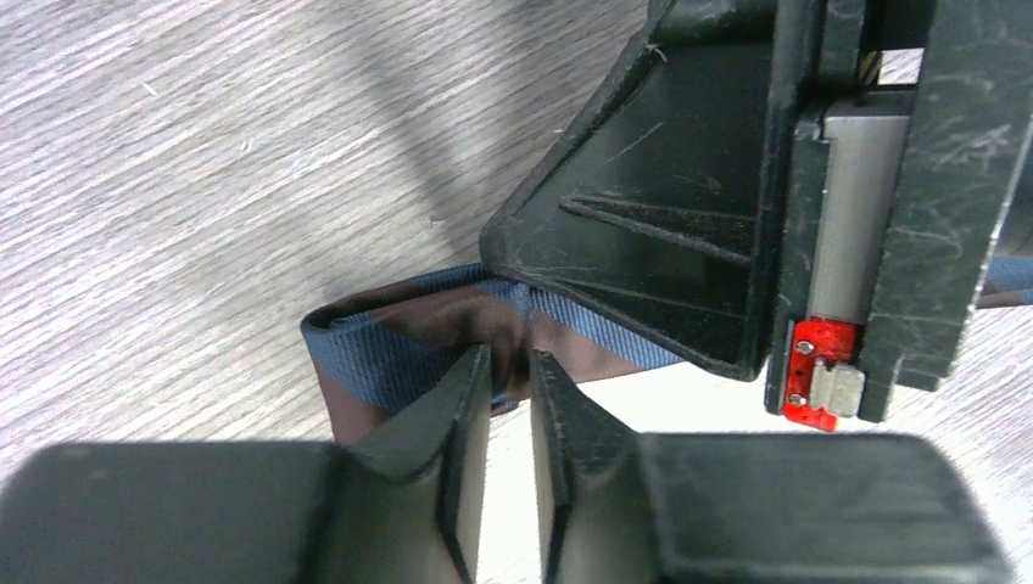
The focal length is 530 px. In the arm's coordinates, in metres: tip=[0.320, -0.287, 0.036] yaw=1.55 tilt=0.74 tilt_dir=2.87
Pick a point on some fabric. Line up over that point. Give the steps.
Fabric: pixel (389, 337)
Where the gripper would land: (502, 355)
Error right in the picture ≈ -0.032 m
Error up in the picture ≈ 0.009 m
Picture right, in the arm's axes = (cos(yaw), sin(yaw)) = (cos(1.55), sin(1.55)) = (0.021, 1.000)
Picture up, in the arm's axes = (-sin(yaw), cos(yaw)) = (-1.000, 0.021)
Move = error right × picture right + error up × picture up = -0.032 × (0.021, 1.000) + 0.009 × (-1.000, 0.021) = (-0.010, -0.032) m
New position = tip + move = (0.320, -0.287) + (-0.010, -0.032) = (0.310, -0.319) m
Distance to move = √((-0.010)² + (-0.032)²) = 0.034 m
Lined up to begin with (within 0.02 m)? 0.034 ≥ 0.02, so no
